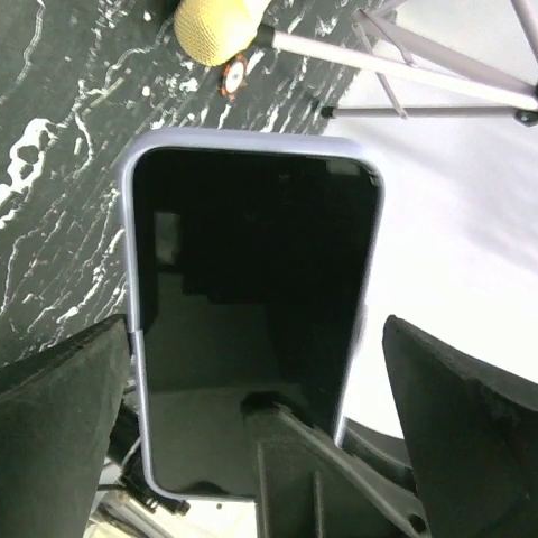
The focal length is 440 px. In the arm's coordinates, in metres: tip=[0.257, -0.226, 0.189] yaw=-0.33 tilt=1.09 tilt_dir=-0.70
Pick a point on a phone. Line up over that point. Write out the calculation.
Phone: at (251, 226)
Where the gripper would land: (256, 326)
Gap right in the image ≈ 0.016 m
Gap up in the image ≈ 0.035 m
Image right, in the arm's axes = (cos(yaw), sin(yaw)) = (cos(-0.33), sin(-0.33)) = (0.946, -0.324)
Image up, in the arm's axes = (-sin(yaw), cos(yaw)) = (0.324, 0.946)
Move = gap right * image right + gap up * image up = 0.016 * (0.946, -0.324) + 0.035 * (0.324, 0.946) = (0.026, 0.028) m
New position = tip + move = (0.257, -0.226) + (0.026, 0.028) = (0.283, -0.198) m
Length of the move = sqrt(0.026^2 + 0.028^2) = 0.038 m
Lined up before the move (within 0.02 m)? 0.038 >= 0.02, so no
